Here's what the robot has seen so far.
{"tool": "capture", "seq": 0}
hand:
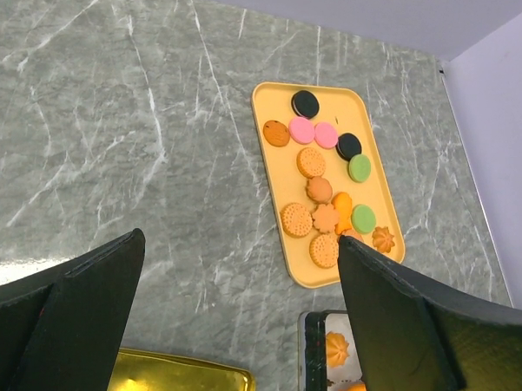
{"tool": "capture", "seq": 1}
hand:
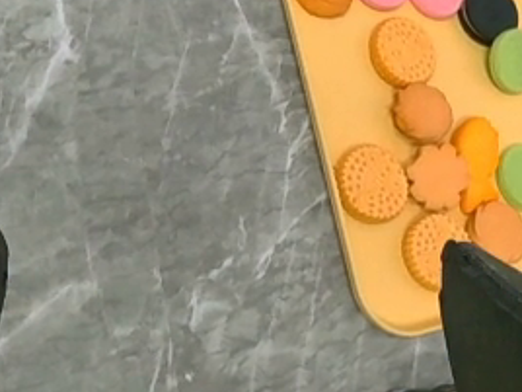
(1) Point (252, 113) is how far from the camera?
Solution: 457 millimeters
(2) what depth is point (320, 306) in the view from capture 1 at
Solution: 448 millimeters
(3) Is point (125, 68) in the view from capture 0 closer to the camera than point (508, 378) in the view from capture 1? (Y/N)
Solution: N
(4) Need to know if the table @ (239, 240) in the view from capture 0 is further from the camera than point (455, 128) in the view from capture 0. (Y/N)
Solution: N
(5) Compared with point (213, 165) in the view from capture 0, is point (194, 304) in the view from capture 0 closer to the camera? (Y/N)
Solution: Y
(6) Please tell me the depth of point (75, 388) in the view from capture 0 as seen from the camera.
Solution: 93 millimeters
